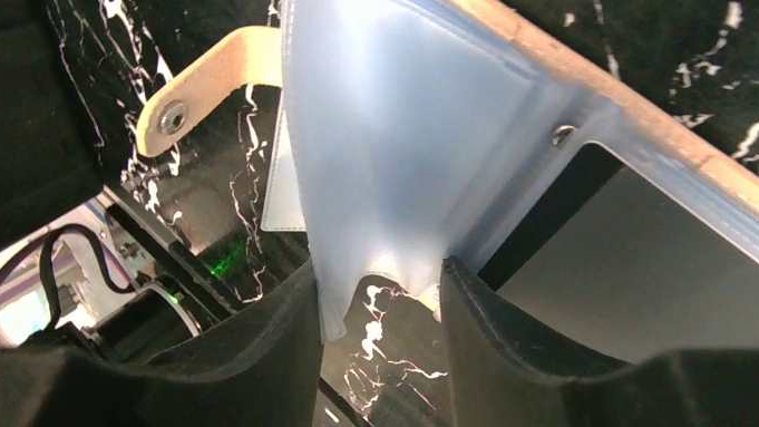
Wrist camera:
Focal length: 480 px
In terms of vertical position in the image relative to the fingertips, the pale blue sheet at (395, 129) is further up.
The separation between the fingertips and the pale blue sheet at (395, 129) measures 4.6 centimetres.
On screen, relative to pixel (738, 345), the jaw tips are higher.
